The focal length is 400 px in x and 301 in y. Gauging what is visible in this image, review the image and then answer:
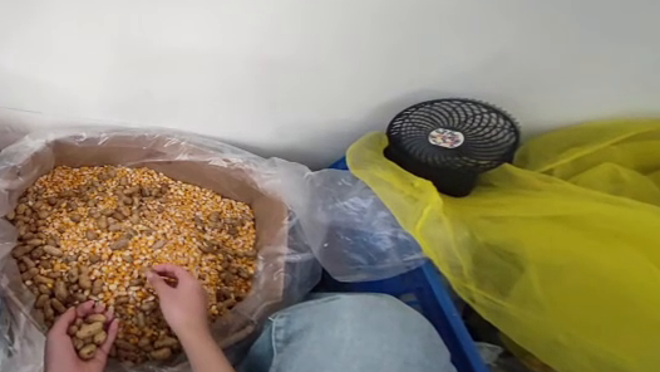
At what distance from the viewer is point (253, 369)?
0.491 meters

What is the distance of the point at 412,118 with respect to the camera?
0.719 m

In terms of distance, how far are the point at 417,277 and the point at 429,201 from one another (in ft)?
0.414

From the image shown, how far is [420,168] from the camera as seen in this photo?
0.748 m

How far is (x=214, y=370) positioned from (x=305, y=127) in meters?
0.509

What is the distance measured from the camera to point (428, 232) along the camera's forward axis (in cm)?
60.6

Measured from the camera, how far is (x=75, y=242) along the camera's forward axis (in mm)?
526

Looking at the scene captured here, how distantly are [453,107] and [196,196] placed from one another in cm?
44.2

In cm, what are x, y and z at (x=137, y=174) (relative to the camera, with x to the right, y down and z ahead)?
(-33.6, -1.6, 72.3)

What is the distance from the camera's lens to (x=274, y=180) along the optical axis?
68.1cm

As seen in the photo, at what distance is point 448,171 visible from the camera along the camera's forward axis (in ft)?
2.400

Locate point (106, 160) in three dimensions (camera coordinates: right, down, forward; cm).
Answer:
(-37.9, -4.9, 66.9)

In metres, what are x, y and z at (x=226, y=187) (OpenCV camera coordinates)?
(-0.171, 0.010, 0.766)

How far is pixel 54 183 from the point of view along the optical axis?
2.040ft

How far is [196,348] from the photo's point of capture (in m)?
0.429
